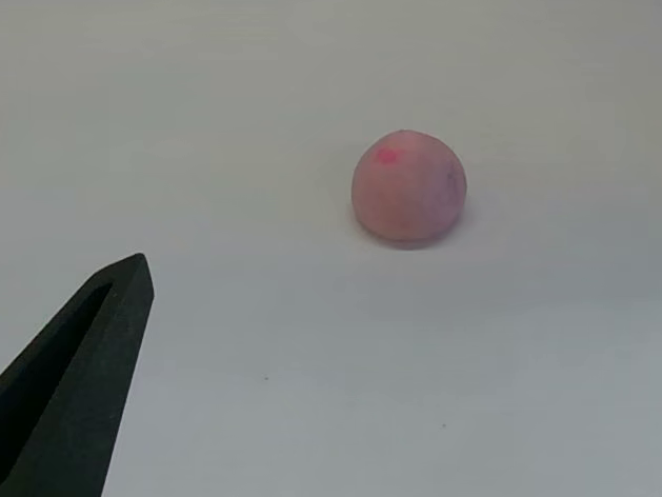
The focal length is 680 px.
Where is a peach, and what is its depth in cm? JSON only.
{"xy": [408, 190], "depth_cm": 34.7}
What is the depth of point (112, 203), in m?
0.393
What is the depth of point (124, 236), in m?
0.372
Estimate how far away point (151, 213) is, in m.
0.387
